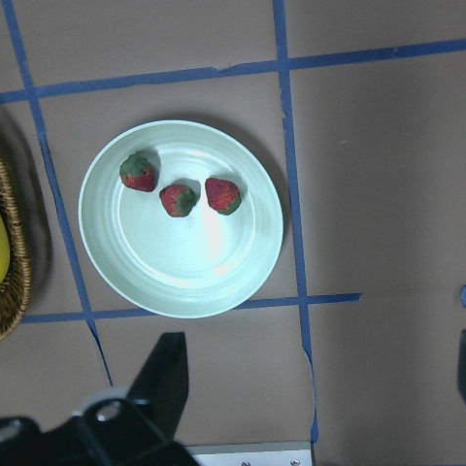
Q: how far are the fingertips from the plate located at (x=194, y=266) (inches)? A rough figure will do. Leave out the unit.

13

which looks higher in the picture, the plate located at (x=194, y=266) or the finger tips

the plate located at (x=194, y=266)

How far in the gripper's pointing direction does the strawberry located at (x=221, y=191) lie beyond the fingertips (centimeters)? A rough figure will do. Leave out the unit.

27

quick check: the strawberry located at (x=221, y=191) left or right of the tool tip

left

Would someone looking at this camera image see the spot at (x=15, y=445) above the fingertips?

no

